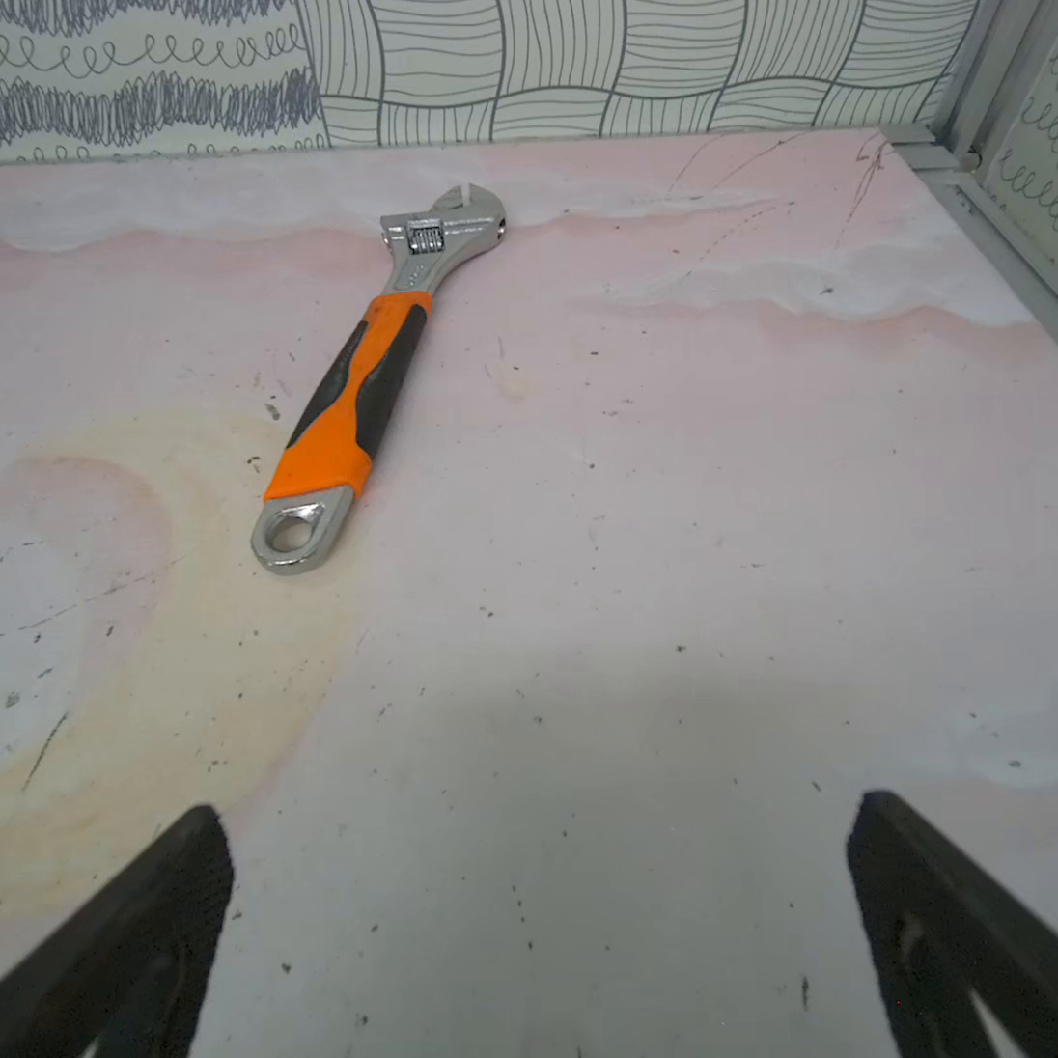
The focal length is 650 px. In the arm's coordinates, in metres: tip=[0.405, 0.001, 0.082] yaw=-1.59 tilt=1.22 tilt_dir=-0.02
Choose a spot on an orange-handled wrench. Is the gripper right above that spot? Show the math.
Orange-handled wrench: at (434, 239)
Spot straight below the gripper: (533, 932)
Offset right in the picture ≈ -0.045 m
Offset up in the picture ≈ 0.235 m
Picture right, in the arm's axes = (cos(yaw), sin(yaw)) = (cos(-1.59), sin(-1.59)) = (-0.019, -1.000)
Picture up, in the arm's axes = (-sin(yaw), cos(yaw)) = (1.000, -0.019)
Move = offset right × picture right + offset up × picture up = -0.045 × (-0.019, -1.000) + 0.235 × (1.000, -0.019) = (0.236, 0.041) m
Goal = tip + move = (0.405, 0.001) + (0.236, 0.041) = (0.641, 0.042) m
Length of the move = √(0.236² + 0.041²) = 0.240 m
Lined up (within 0.02 m)? 0.240 ≥ 0.02, so no
